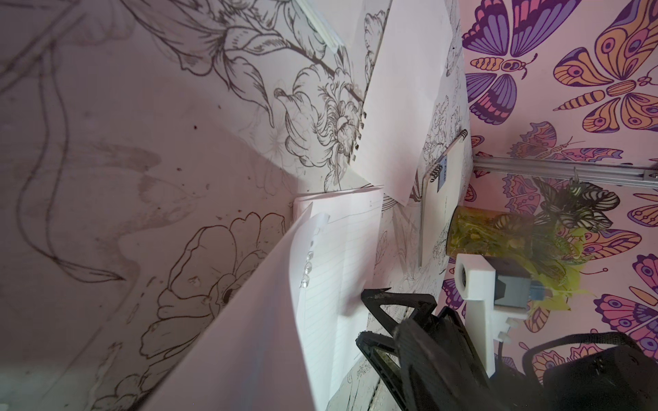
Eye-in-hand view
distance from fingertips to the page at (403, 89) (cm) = 25.0
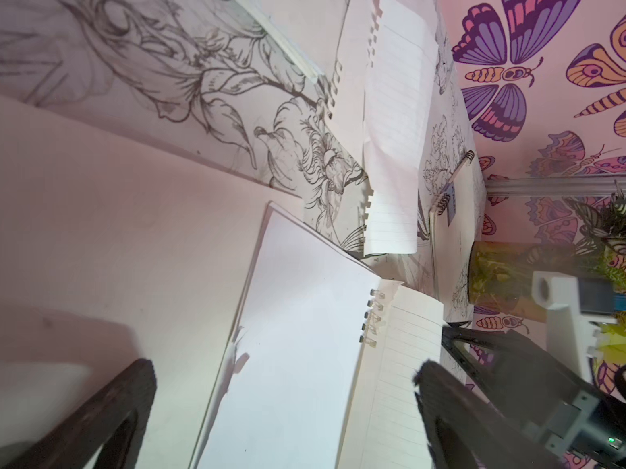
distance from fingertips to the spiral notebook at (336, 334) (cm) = 12.4
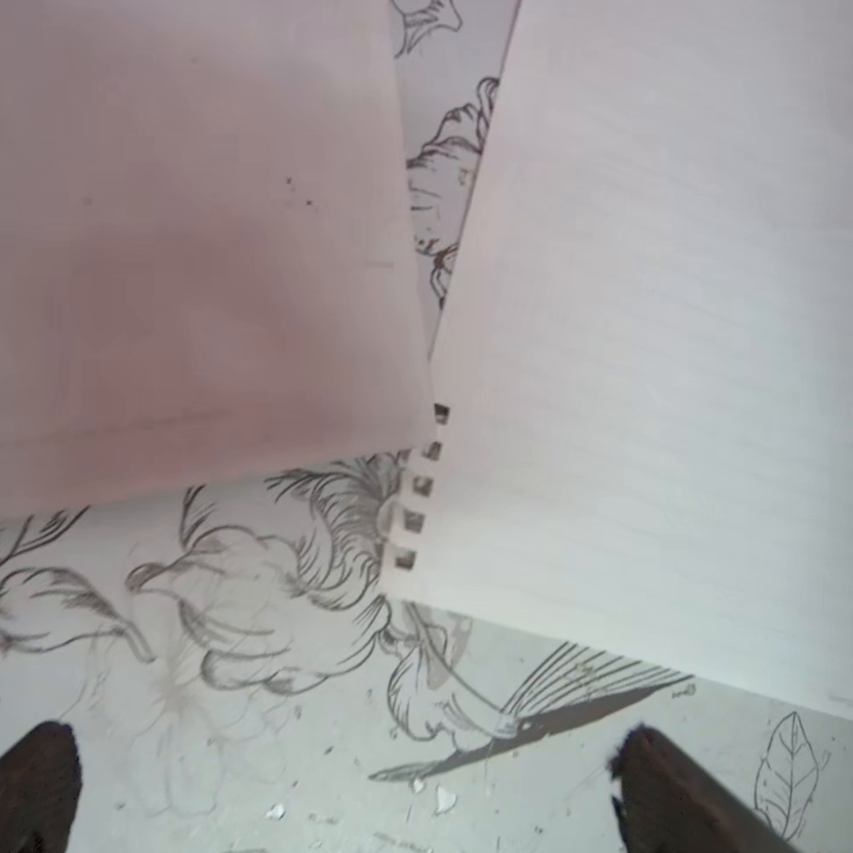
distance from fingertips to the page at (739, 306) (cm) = 18.6
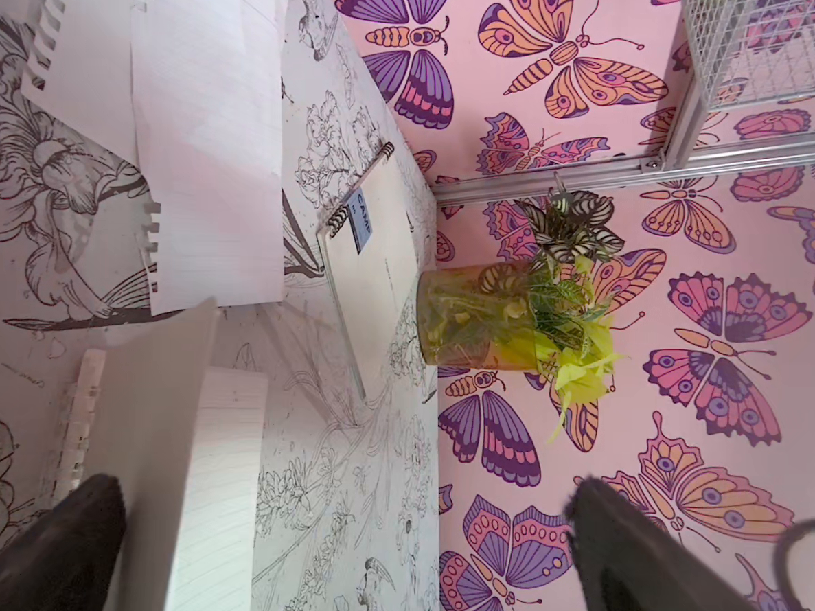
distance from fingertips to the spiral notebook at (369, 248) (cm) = 42.2
